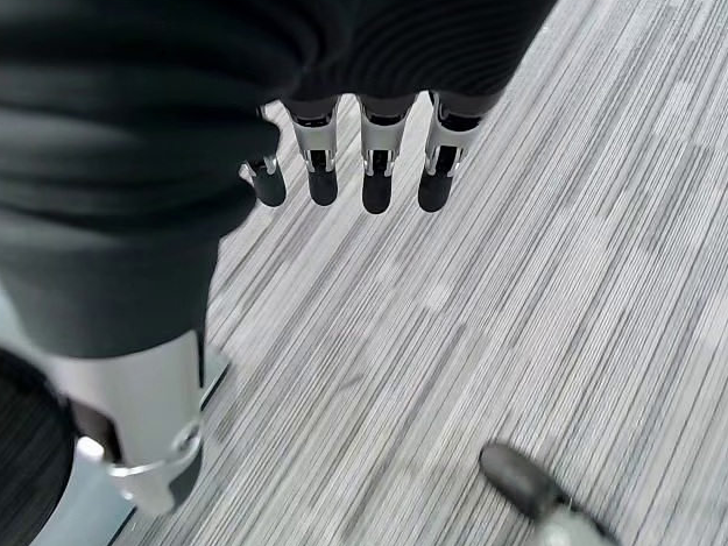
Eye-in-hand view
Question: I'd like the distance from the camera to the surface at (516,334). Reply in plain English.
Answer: Somewhere near 23.1 inches.

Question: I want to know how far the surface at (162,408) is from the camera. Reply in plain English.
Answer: 2.5 inches from the camera.

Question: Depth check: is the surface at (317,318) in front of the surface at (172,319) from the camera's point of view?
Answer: No.

